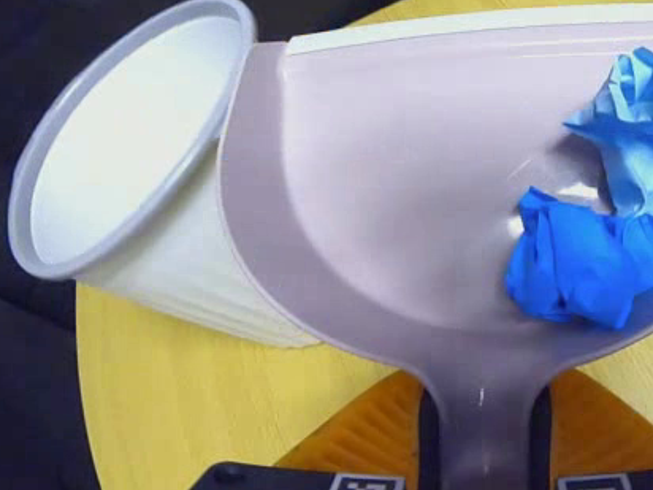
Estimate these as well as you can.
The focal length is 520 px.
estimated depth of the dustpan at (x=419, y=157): 15.4 cm
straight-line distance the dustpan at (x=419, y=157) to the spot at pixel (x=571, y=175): 4.8 cm
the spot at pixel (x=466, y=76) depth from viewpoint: 14.3 cm
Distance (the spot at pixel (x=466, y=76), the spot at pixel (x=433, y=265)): 6.8 cm
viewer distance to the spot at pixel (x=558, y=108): 13.6 cm
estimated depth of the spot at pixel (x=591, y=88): 13.0 cm
